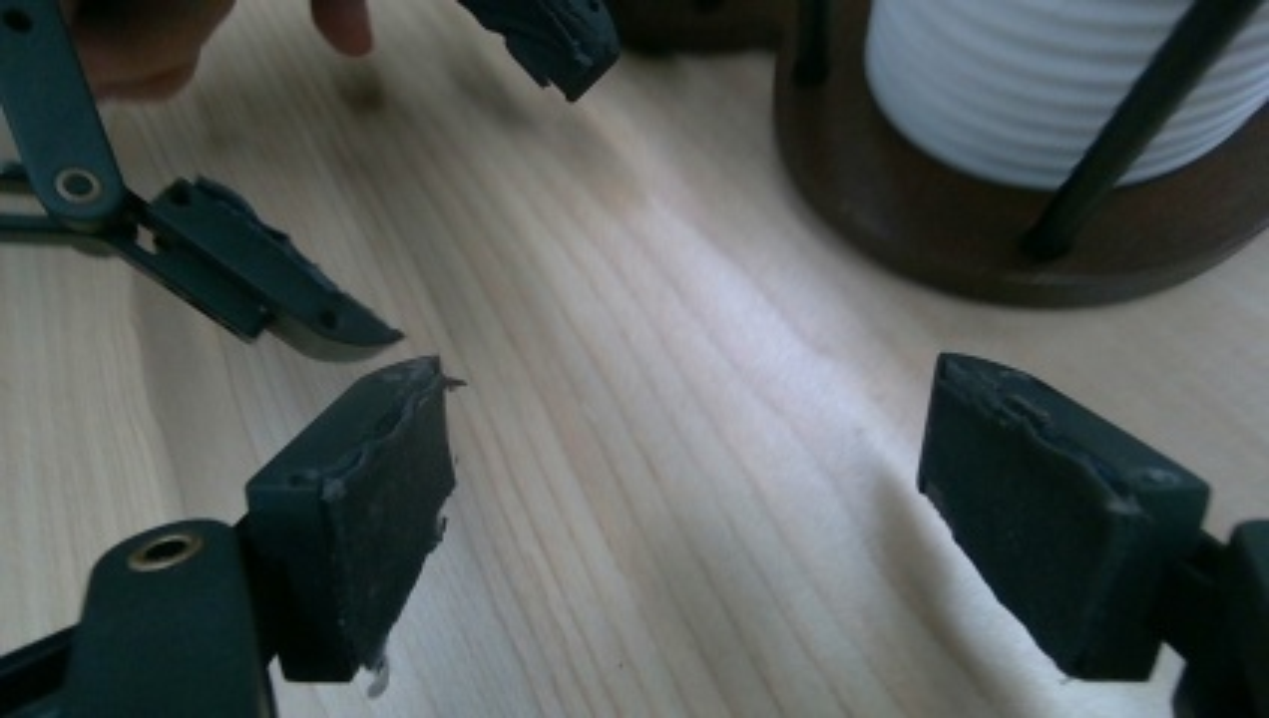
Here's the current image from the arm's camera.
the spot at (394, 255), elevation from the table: 0.000 meters.
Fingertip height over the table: 0.022 meters.
